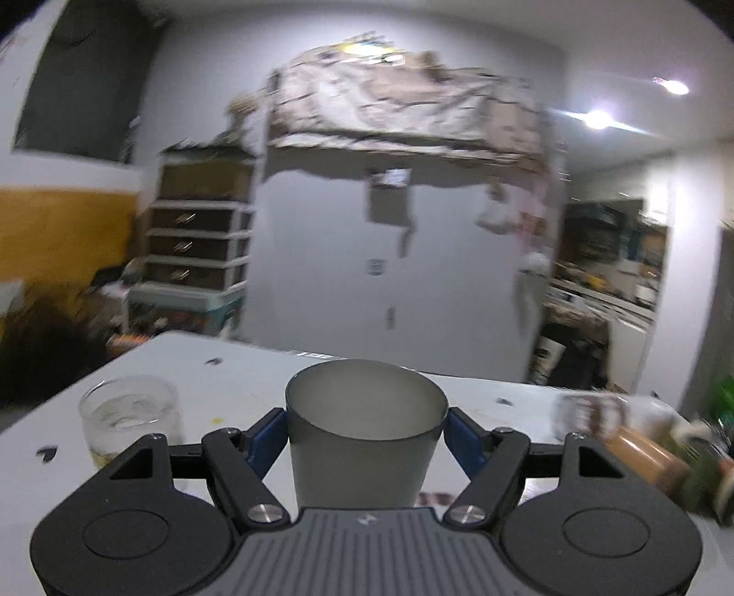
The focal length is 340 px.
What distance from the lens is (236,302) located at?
44.89 inches

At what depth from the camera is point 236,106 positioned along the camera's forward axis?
912 millimetres

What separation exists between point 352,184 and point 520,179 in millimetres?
608

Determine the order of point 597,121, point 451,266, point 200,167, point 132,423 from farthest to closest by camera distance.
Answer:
point 597,121 → point 451,266 → point 200,167 → point 132,423

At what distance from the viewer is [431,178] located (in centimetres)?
108.7

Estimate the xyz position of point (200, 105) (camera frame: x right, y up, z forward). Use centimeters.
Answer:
(-65.4, 90.1, 100.3)

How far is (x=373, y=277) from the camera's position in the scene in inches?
47.06

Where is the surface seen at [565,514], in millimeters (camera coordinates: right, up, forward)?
(41, -37, 54)

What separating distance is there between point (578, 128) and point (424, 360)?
6.211 ft

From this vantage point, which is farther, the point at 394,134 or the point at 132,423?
the point at 394,134

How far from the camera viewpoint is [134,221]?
111.5 centimetres

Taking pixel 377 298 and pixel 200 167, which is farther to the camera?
pixel 377 298

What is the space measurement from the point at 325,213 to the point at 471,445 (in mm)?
1139

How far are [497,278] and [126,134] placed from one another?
63.93 inches

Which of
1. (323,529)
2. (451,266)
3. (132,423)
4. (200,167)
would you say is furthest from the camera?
(451,266)

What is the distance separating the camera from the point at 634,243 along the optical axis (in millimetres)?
2195

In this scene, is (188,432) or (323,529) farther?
(188,432)

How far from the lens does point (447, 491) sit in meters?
0.324

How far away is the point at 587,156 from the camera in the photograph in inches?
77.90

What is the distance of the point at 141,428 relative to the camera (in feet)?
0.547

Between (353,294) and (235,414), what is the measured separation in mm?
857

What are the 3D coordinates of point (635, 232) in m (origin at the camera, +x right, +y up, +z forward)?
(2.325, 0.879, 2.173)

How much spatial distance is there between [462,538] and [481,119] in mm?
1288
